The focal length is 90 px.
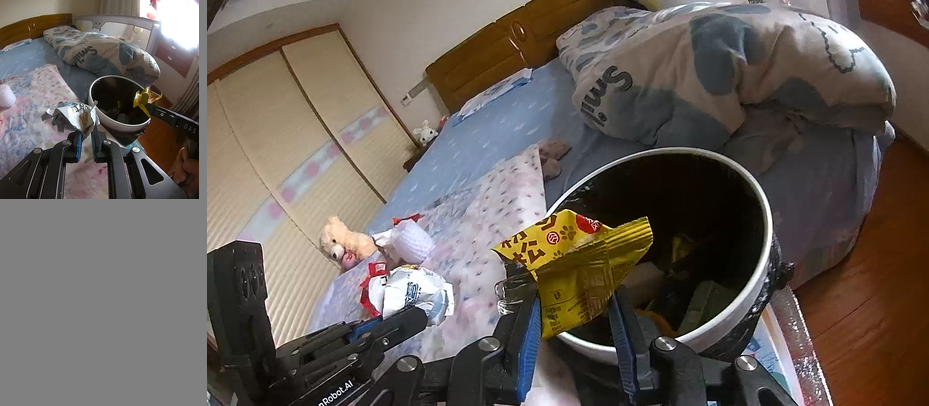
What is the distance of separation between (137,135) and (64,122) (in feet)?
0.60

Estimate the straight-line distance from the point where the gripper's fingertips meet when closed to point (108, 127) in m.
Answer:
0.10

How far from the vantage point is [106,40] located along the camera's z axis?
0.45 metres

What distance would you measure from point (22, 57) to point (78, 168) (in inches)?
41.56

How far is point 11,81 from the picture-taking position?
10.26 inches

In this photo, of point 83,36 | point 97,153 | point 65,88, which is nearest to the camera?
point 97,153

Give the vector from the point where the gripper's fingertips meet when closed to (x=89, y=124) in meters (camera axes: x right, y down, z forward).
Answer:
(0.009, -0.009, -0.030)

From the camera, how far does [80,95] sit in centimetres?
37.0

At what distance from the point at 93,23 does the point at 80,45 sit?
115.8cm

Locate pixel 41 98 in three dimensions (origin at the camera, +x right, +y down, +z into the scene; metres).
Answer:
(-0.163, -0.004, 0.229)

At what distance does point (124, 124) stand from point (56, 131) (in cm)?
14.4

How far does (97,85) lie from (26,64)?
2.101ft

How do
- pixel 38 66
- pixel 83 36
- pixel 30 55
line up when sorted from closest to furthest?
pixel 38 66 < pixel 30 55 < pixel 83 36

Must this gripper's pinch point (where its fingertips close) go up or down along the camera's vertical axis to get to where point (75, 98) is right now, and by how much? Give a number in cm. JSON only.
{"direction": "up", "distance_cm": 3.9}

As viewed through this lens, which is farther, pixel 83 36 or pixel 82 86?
pixel 83 36

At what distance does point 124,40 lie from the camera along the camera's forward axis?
2.827 feet

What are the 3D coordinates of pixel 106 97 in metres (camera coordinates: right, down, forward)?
(0.028, -0.007, 0.353)

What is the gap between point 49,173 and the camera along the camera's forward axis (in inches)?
1.52

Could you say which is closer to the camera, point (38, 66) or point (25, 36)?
point (38, 66)

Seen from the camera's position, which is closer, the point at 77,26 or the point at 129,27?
the point at 129,27

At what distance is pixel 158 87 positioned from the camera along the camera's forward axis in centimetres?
147.3

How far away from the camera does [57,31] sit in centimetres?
131.5

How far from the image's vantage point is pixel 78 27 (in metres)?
1.53

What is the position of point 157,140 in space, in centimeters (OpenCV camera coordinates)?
(68.5, 45.4, 86.8)

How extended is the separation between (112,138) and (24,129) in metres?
0.20

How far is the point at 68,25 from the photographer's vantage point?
158.8cm

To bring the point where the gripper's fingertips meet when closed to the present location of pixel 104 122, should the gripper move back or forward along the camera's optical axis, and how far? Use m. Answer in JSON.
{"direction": "forward", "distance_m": 0.080}
